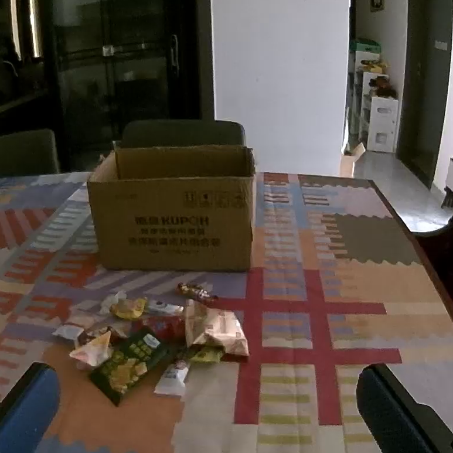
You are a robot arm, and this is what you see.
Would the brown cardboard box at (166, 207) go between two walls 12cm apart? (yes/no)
No
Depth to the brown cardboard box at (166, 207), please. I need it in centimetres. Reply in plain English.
From the lens, the brown cardboard box at (166, 207) is about 48.1cm away.
